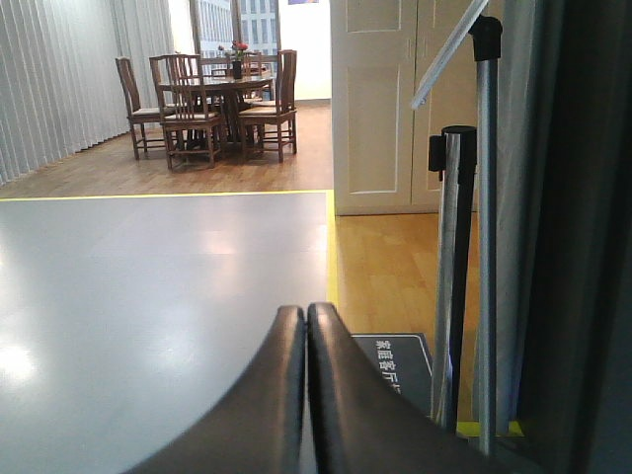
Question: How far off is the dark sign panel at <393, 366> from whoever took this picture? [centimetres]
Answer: It's about 163.8 cm away.

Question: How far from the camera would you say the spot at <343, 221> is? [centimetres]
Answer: 303.7 cm from the camera.

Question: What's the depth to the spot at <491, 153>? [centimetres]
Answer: Roughly 66.4 cm from the viewpoint.

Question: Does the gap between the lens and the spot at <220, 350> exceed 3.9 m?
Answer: No

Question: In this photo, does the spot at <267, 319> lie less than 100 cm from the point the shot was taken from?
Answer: No

